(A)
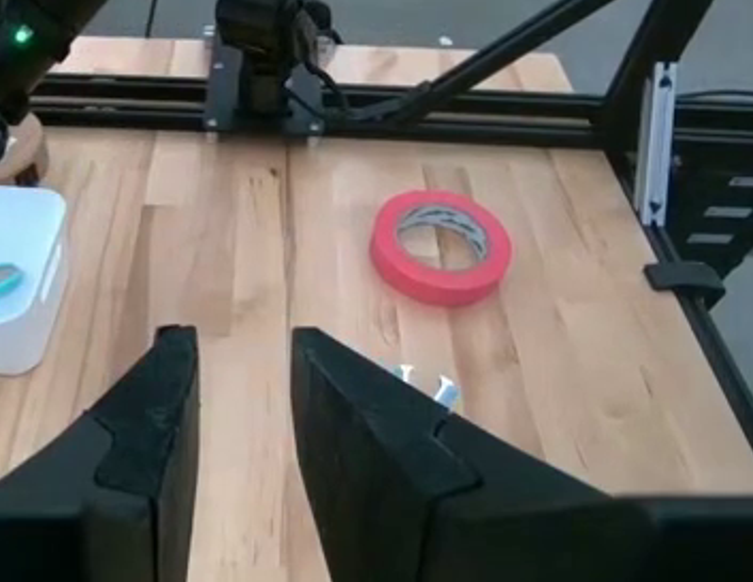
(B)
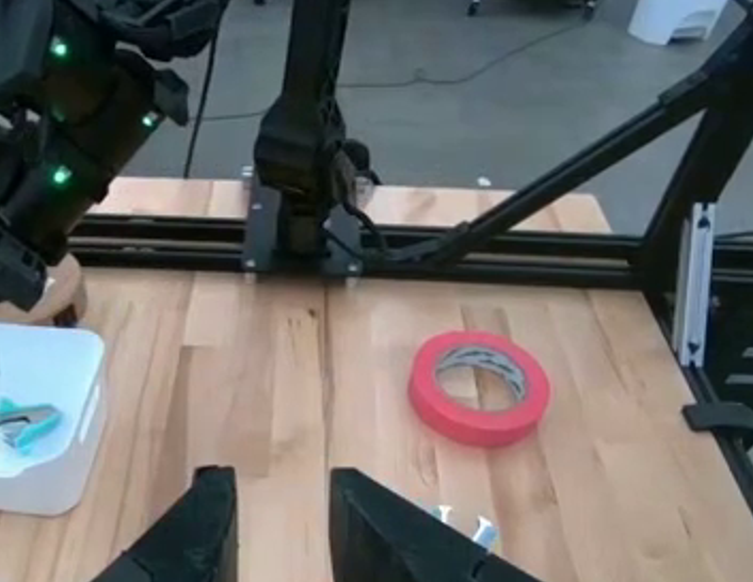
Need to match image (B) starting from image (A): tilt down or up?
up
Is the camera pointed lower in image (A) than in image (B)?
yes
